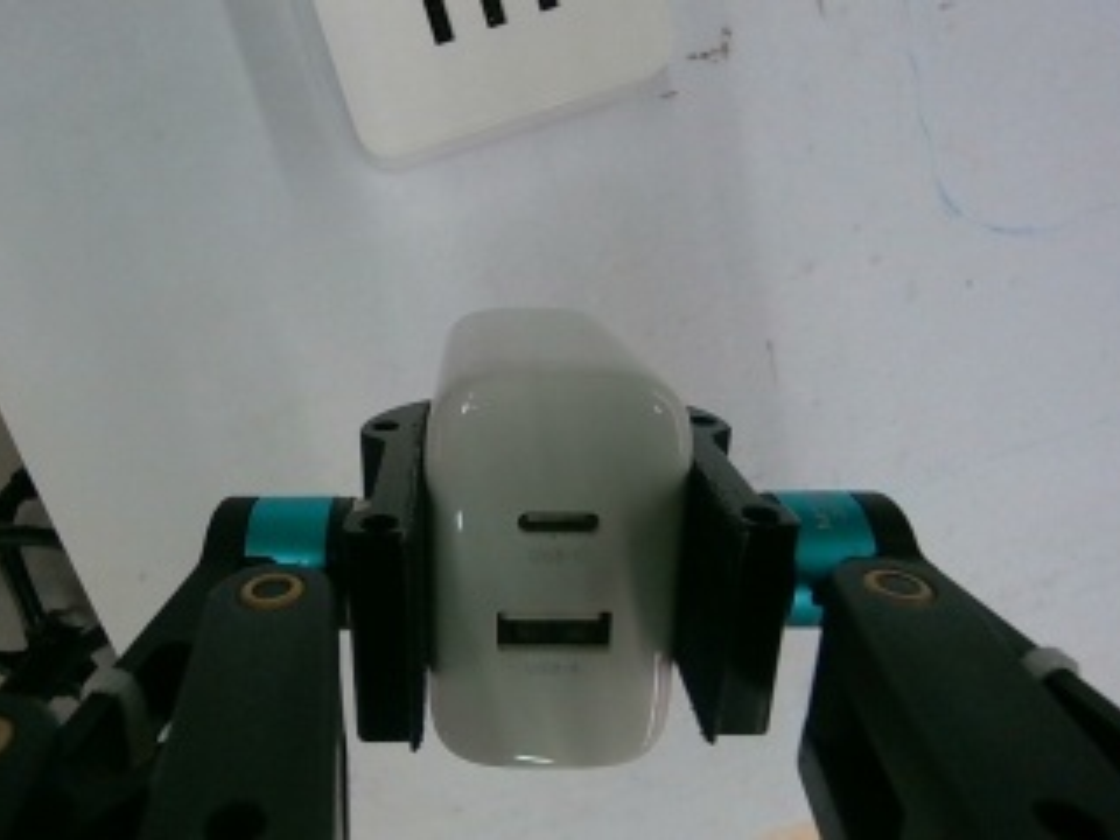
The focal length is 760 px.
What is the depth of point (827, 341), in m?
0.25
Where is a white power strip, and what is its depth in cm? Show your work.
Position in the image: (456, 68)
Opposite edges: (341, 82), (642, 82)
Apparent size = 642 − 341 = 301 px
Actual size ≈ 7.8 cm
Depth = focal length × actual size ÷ apparent size = 760 × 7.8 ÷ 301 = 19.7 cm
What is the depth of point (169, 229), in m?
0.22
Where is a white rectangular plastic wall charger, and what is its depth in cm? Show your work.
Position in the image: (558, 428)
Opposite edges: (432, 537), (680, 537)
Apparent size = 680 − 432 = 248 px
Actual size ≈ 3.0 cm
Depth = focal length × actual size ÷ apparent size = 760 × 3.0 ÷ 248 = 9.2 cm
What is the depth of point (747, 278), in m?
0.24
